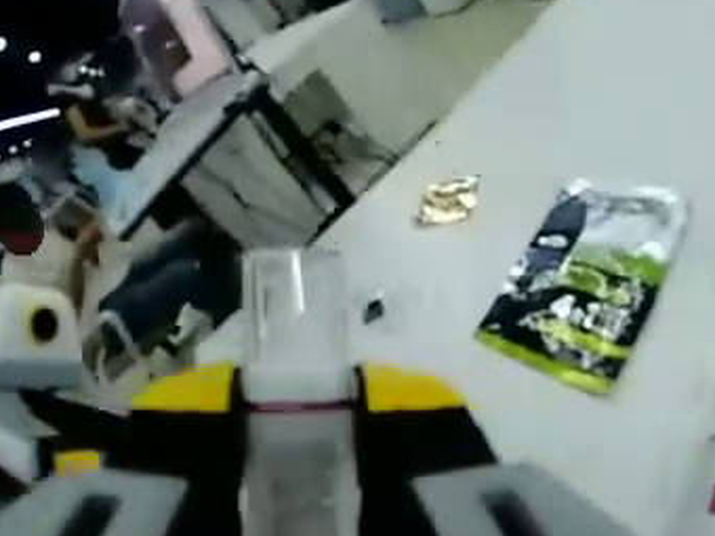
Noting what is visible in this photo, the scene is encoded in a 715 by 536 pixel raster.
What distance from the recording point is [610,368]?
228 mm

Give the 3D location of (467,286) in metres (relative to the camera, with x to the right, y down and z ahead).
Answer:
(0.088, 0.017, 0.346)

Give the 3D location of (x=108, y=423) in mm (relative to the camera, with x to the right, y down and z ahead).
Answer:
(-151, 108, 238)

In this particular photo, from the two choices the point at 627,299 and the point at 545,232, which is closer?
the point at 627,299

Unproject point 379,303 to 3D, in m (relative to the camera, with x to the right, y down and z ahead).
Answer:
(0.019, 0.032, 0.386)

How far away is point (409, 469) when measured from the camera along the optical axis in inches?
3.05

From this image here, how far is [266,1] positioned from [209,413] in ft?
19.068

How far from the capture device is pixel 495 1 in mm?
2908

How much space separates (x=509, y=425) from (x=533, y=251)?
0.135 meters

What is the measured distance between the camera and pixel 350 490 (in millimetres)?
107

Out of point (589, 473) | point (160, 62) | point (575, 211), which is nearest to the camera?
point (589, 473)

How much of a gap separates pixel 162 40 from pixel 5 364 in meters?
0.560

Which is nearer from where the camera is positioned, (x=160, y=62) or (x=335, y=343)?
(x=335, y=343)

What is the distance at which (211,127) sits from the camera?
0.472 m

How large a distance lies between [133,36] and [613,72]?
29.52 inches

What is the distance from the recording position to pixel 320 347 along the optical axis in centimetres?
10.6

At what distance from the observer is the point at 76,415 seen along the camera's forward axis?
0.222m

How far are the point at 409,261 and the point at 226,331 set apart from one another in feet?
0.785

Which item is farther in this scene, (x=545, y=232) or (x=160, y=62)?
(x=160, y=62)

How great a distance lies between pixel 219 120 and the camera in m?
0.474

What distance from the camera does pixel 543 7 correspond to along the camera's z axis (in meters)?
2.337

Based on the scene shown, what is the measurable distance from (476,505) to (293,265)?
6.9 centimetres

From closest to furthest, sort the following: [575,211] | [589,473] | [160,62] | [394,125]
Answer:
[589,473] < [575,211] < [160,62] < [394,125]
